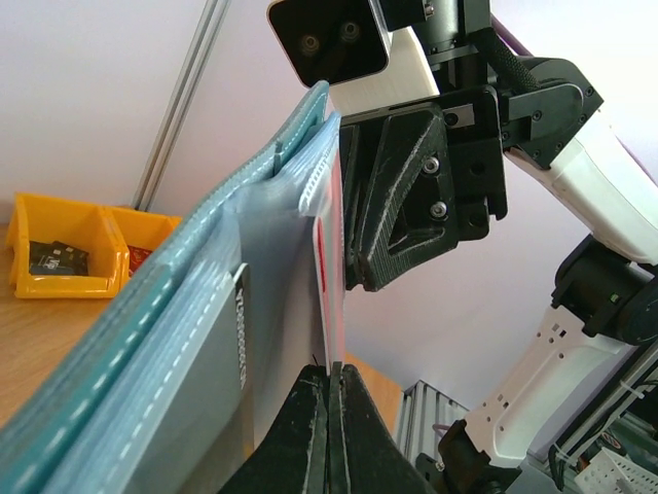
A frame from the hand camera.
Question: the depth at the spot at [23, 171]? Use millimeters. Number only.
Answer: 616

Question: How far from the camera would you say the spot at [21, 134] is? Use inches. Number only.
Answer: 22.8

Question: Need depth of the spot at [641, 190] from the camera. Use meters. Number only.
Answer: 0.319

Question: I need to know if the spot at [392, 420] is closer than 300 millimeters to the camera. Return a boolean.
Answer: false

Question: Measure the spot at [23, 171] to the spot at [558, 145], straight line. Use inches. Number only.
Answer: 28.2

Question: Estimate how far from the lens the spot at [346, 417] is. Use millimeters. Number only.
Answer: 68

